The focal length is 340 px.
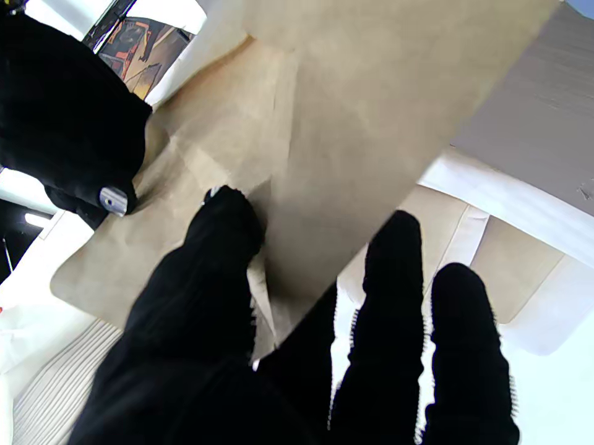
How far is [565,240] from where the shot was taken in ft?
1.333

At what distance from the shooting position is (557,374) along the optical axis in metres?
0.359

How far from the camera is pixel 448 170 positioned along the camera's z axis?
0.518 metres

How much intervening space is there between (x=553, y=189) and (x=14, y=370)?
125.0 cm

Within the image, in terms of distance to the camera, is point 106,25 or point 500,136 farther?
point 106,25

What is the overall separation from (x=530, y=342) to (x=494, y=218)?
0.517 ft

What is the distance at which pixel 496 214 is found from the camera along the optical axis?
45.4 centimetres

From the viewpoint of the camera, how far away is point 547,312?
0.384m

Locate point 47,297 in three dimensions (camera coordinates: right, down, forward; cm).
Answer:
(-75.8, 22.9, 100.0)

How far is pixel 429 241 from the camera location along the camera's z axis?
480mm

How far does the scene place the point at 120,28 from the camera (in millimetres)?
2727

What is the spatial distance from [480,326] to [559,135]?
1.082ft

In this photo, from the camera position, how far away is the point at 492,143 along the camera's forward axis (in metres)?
0.439

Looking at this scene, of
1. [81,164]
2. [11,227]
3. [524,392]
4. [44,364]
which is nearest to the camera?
[81,164]

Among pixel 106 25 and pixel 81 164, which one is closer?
pixel 81 164

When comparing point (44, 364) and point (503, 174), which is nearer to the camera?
point (503, 174)

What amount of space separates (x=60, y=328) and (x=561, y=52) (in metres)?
1.108

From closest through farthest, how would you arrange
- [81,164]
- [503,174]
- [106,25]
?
1. [81,164]
2. [503,174]
3. [106,25]

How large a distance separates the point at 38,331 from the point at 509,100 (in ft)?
3.901

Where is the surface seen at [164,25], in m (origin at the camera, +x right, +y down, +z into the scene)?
(-0.989, -1.466, 2.508)

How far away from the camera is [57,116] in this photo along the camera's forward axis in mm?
176

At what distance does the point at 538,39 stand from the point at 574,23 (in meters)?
0.031

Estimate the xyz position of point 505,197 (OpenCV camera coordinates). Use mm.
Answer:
(279, -33, 459)
